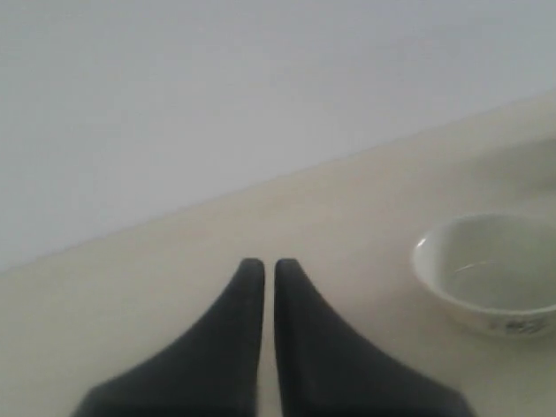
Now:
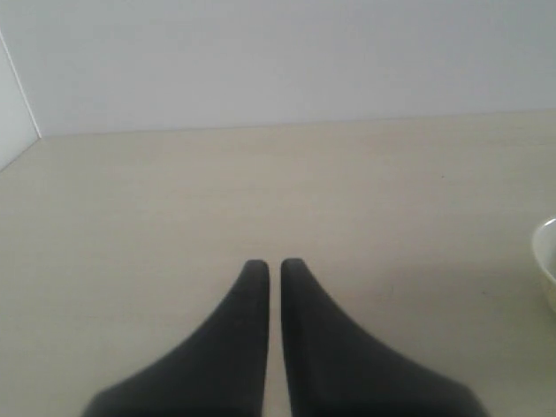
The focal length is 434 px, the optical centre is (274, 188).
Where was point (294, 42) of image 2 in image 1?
[174, 135]
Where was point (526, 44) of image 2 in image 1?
[372, 76]
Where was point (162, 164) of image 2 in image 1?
[79, 293]
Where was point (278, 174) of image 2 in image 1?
[196, 262]
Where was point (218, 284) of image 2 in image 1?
hidden
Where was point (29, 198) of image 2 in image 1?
out of view
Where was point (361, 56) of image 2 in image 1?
[239, 129]
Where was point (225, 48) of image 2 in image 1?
[110, 160]
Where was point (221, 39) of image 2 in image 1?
[103, 154]
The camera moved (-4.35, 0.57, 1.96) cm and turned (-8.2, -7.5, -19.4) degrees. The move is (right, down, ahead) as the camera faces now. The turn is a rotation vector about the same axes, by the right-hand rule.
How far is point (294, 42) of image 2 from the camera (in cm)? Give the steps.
In image 1: (174, 135)
Lens distortion: small
Without the rotation = (174, 135) rotated by (8.2, 7.5, 19.4) degrees = (263, 52)
Disparity in x = 263 - 294 = -31 px
Pixels from centre = 263 - 274 = -11 px
Depth = (focal length * move right - pixels from centre * move ahead) / disparity = (434 * (-4.35) - (-11) * 1.96) / (-31) = (-1887.9 - (-21.56)) / (-31) = -1866.34 / (-31) = 60.2 cm
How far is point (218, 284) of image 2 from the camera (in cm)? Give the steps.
In image 1: hidden, so can't triangulate
Estimated depth ≈ 38.8 cm
